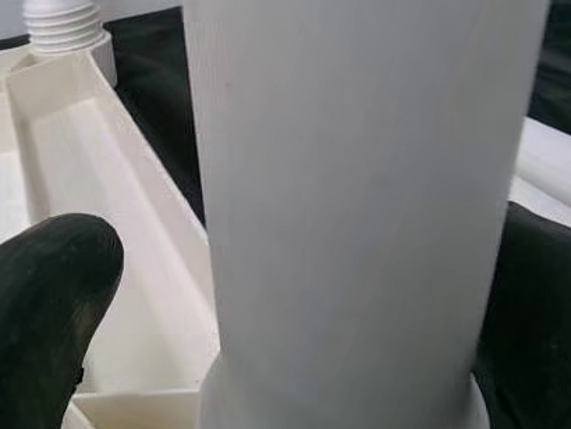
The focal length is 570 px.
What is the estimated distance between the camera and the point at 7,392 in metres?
0.06

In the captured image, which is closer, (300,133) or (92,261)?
(300,133)

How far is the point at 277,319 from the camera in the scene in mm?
63

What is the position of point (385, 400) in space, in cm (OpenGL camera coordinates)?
(1.1, -2.1, -6.6)

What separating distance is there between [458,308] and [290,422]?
0.02 metres

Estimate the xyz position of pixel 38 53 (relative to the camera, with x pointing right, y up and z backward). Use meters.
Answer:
(-0.153, 0.100, -0.327)

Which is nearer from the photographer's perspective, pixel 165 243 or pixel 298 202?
pixel 298 202

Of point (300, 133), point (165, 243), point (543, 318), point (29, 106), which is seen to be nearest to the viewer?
point (300, 133)

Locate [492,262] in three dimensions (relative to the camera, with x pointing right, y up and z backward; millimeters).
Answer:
(23, -5, -65)

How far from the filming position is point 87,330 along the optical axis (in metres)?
0.08

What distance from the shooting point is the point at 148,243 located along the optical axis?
235 mm

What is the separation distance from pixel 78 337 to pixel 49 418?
0.039 feet

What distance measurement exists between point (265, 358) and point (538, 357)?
0.03m

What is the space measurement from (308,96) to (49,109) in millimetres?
315

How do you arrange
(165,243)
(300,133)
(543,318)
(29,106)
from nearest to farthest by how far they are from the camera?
(300,133)
(543,318)
(165,243)
(29,106)

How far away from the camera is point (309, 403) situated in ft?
0.22

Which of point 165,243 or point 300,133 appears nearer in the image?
point 300,133

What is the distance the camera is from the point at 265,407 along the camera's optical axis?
71 mm

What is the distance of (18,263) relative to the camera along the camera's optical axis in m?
0.07

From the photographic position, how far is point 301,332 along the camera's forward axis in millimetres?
63

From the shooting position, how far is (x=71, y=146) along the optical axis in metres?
0.30

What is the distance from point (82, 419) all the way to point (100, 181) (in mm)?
169

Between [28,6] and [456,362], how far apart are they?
0.35 m
